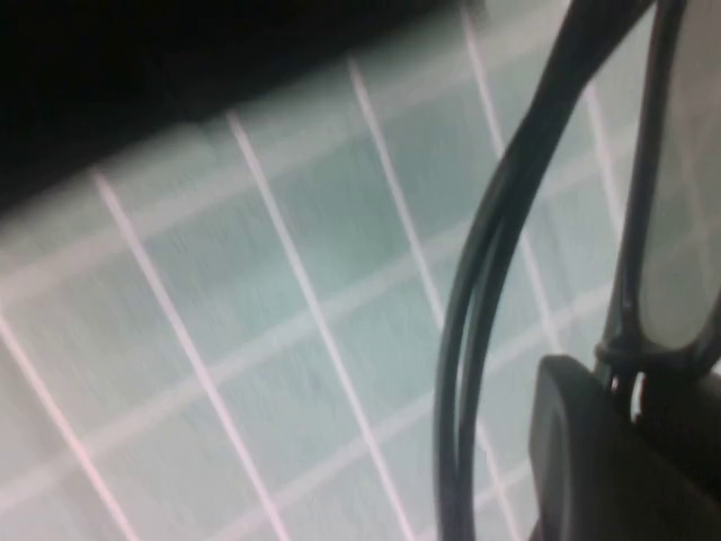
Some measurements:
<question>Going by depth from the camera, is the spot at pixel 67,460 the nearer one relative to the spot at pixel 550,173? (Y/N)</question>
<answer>Y</answer>
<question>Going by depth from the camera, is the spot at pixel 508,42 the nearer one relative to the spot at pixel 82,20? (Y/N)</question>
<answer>N</answer>
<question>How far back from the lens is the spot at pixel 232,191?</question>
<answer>19.7 centimetres</answer>
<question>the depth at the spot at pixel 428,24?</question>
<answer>21.4 centimetres</answer>
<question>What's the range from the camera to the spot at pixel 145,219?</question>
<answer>18.9 centimetres</answer>
